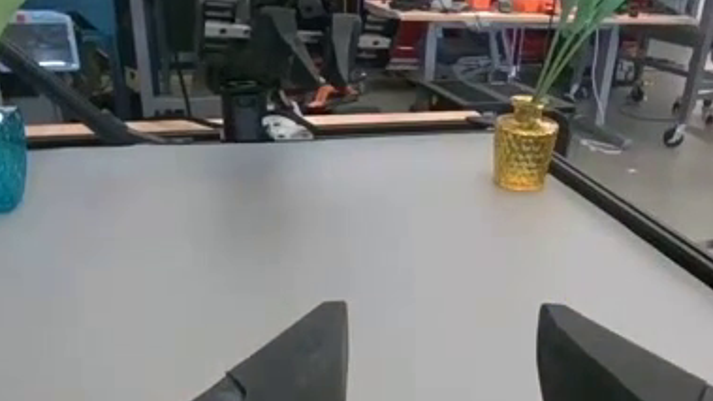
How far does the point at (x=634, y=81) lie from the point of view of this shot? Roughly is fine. 171 inches.
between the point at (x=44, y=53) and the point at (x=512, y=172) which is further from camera The point at (x=44, y=53).
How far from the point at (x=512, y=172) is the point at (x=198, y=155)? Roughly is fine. 15 inches.
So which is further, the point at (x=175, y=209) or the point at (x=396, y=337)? The point at (x=175, y=209).
